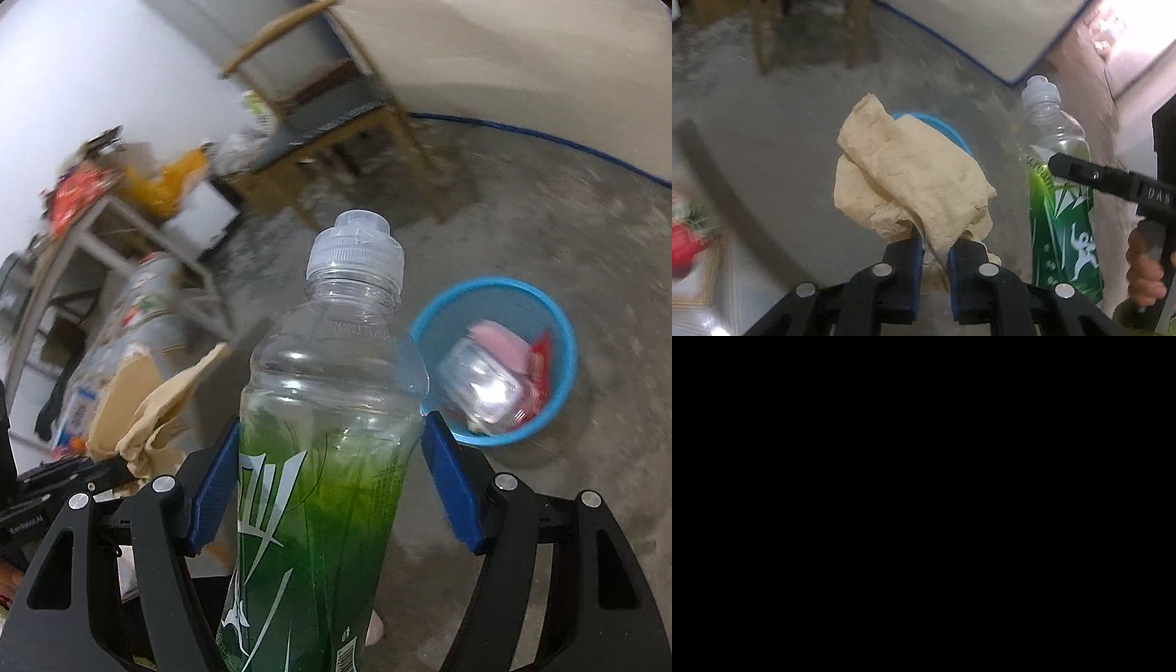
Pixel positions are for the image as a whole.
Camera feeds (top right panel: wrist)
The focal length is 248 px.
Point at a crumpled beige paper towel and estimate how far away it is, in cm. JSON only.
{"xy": [906, 177], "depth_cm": 11.1}
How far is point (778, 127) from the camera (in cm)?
64.5
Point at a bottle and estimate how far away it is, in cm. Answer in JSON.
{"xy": [1060, 217], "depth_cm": 17.5}
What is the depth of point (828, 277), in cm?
52.2
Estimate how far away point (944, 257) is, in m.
0.100
